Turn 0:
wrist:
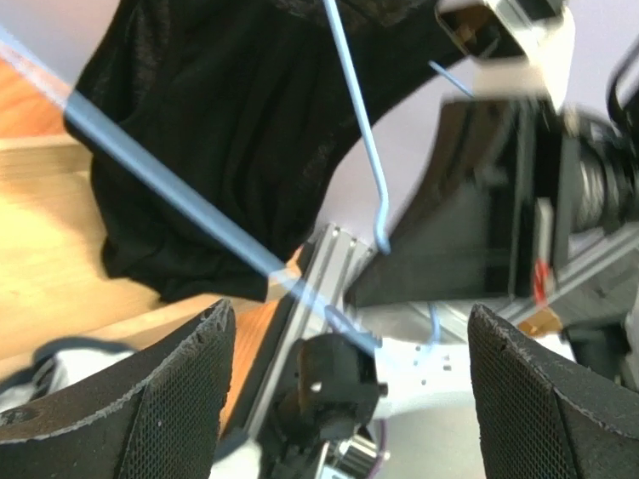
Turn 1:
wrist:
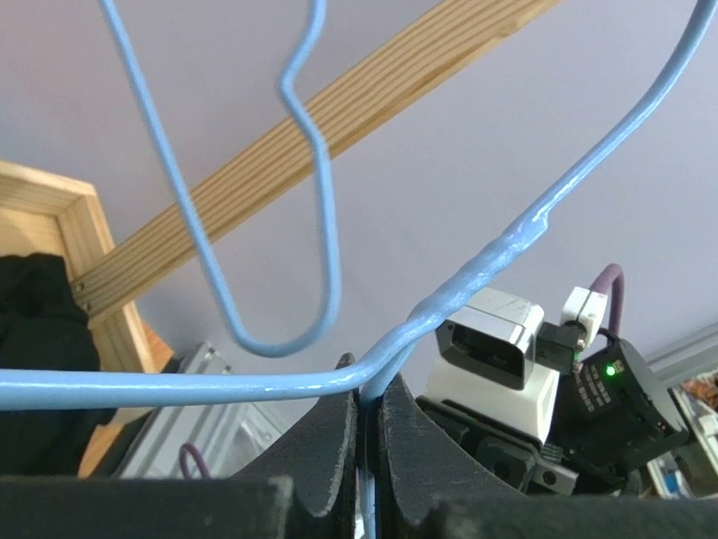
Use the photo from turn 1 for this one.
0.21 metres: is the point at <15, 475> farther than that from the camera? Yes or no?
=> yes
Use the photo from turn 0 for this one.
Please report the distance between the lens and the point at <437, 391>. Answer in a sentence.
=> The point at <437, 391> appears at a camera distance of 0.485 metres.
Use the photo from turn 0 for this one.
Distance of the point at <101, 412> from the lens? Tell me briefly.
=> The scene depth at the point at <101, 412> is 0.078 metres.
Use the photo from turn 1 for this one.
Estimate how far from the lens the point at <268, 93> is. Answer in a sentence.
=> From the lens, the point at <268, 93> is about 0.561 metres away.
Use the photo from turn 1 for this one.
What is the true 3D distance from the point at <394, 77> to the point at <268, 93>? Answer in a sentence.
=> The point at <394, 77> and the point at <268, 93> are 0.164 metres apart.
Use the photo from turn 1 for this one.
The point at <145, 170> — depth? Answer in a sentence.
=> The distance between the lens and the point at <145, 170> is 0.613 metres.
